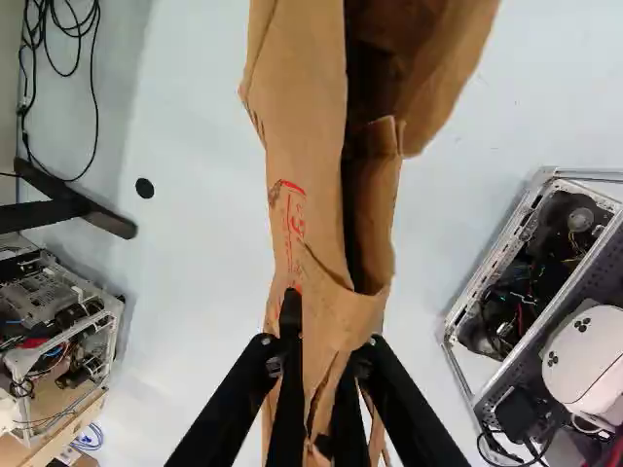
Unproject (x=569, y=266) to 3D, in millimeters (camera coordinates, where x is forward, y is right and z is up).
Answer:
(517, 574, -54)

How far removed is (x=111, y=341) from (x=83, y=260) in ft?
1.20

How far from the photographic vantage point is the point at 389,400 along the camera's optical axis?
10.1 cm

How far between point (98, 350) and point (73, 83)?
3.488 ft

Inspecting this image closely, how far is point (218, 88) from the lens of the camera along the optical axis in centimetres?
68.2

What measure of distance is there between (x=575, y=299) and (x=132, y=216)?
1.25 m

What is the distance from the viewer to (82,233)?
93.3cm

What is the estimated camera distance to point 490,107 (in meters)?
0.59

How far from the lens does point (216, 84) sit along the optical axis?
0.68 meters

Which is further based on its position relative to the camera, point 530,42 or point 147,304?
point 147,304

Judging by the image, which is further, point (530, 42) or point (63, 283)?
point (63, 283)

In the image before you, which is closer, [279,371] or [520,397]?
[279,371]

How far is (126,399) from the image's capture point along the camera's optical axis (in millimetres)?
1207

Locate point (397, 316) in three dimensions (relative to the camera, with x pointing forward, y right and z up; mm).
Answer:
(796, 265, -254)

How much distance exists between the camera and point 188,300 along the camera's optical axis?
926 mm

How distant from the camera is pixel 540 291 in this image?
544 millimetres

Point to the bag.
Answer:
(315, 195)

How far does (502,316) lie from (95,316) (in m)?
1.29
